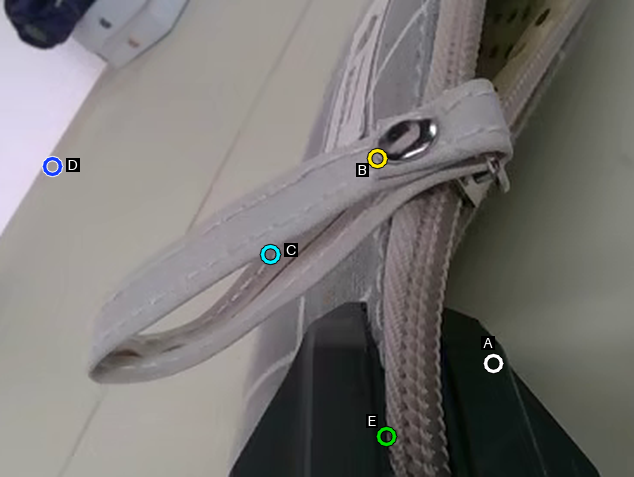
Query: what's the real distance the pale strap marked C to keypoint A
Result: roughly 3.6 cm
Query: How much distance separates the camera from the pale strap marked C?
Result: It's roughly 9.6 cm from the lens.
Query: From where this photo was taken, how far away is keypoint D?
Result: Depth: 63.4 cm.
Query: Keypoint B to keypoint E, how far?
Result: Best guess: 3.2 cm.
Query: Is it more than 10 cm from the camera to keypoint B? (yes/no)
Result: no
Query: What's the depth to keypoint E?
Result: Roughly 6.6 cm from the viewpoint.
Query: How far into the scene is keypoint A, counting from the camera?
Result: The camera is 7.2 cm from keypoint A.
